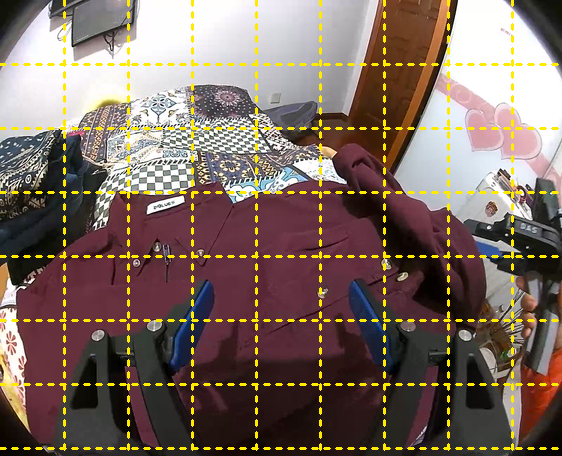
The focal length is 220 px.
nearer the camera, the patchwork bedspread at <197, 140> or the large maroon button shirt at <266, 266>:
the large maroon button shirt
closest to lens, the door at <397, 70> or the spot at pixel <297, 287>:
the spot at pixel <297, 287>
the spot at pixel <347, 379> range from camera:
13 centimeters
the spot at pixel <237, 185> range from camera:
38 centimeters
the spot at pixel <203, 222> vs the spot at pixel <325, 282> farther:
the spot at pixel <203, 222>
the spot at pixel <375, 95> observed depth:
159 centimeters
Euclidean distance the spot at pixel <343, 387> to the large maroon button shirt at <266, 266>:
13 centimeters
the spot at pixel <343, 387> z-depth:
12 centimeters
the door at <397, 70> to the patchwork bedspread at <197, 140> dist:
182 centimeters
